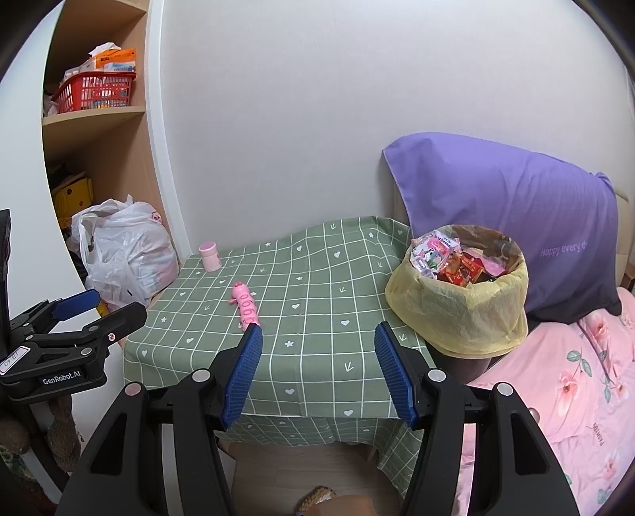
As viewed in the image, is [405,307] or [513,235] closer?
[405,307]

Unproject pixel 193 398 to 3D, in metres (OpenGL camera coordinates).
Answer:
(-0.040, -0.043, -0.063)

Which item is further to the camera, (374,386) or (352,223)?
(352,223)

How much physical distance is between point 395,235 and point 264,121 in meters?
0.438

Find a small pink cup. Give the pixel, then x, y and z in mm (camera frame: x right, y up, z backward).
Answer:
(209, 256), at (-284, 26, -606)

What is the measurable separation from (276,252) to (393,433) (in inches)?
21.21

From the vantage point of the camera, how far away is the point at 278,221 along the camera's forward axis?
2.170 ft

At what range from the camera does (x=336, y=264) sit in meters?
0.561

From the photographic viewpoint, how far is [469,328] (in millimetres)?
291

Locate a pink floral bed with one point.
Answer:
(575, 377)

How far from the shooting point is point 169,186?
0.582m

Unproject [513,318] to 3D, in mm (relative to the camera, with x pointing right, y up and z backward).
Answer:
(306, -81, -286)

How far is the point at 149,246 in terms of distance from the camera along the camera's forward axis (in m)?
0.491

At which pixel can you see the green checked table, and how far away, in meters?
(317,278), 0.551 meters

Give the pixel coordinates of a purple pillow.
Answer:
[508, 214]

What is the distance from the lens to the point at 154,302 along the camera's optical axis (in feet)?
1.702

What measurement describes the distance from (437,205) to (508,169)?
0.238 m

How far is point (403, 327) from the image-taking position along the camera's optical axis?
1.293ft

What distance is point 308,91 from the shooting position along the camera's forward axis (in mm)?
484

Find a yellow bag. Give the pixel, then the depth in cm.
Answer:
(456,309), 28.7 cm

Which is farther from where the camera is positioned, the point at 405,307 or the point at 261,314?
the point at 261,314

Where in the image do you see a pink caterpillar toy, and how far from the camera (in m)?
(245, 307), 0.449 m

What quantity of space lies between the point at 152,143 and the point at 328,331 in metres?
0.642
